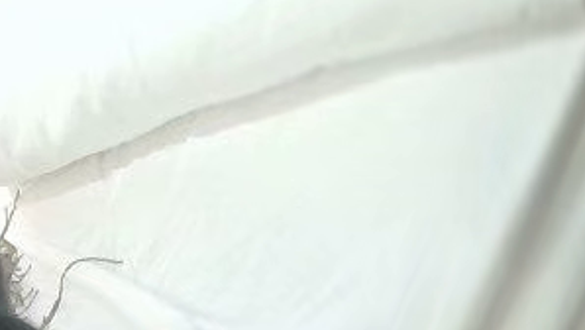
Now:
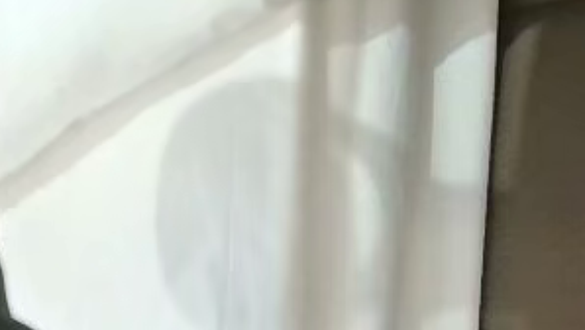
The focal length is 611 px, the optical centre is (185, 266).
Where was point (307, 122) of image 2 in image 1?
[562, 122]
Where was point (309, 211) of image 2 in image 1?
[531, 203]
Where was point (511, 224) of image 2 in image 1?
out of view
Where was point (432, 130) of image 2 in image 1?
out of view
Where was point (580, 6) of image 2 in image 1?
out of view
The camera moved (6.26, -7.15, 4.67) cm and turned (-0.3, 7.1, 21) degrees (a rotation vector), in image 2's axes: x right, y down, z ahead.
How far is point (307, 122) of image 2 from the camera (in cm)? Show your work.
Same point in image 1: (562, 122)
Lens distortion: too large to triangulate
Depth by eye ≈ 34.5 cm
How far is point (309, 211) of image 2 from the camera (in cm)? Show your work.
Same point in image 1: (531, 203)
Lens distortion: too large to triangulate
Depth by eye ≈ 35.0 cm
